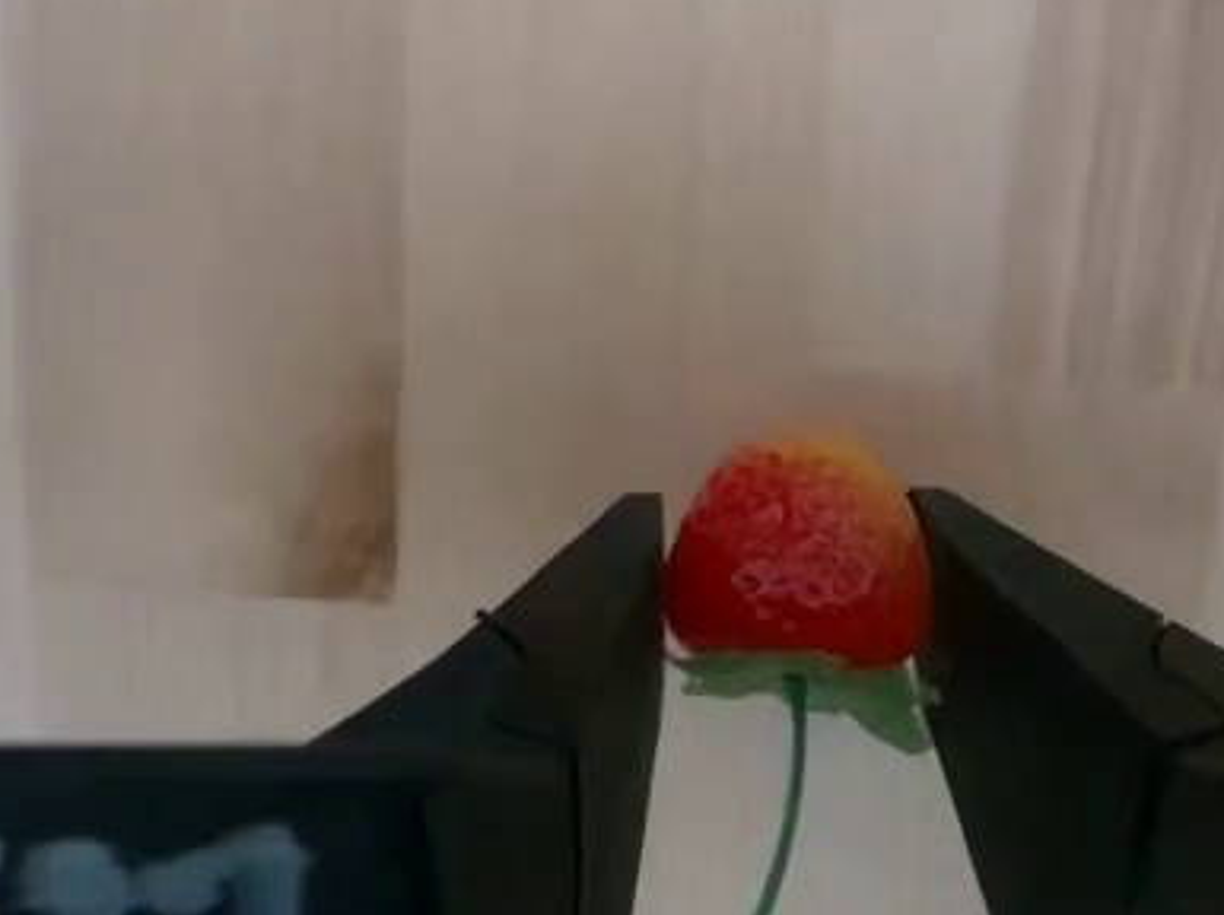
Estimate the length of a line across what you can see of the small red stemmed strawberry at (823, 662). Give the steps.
True size: about 2.0 cm
Opposite edges: (714, 695), (925, 633)
Size in the image = sqrt((925 - 714)^2 + (695 - 633)^2) = 220 px
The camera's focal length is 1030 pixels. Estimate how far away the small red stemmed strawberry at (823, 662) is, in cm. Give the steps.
Depth = focal length * true size / size in the image = 1030 * 2.0 / 220 = 9.4 cm
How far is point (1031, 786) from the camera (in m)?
0.073
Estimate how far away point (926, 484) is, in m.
0.116
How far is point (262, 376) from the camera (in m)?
0.118
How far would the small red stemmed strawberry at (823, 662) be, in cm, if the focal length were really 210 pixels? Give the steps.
Depth = focal length * true size / size in the image = 210 * 2.0 / 220 = 1.9 cm
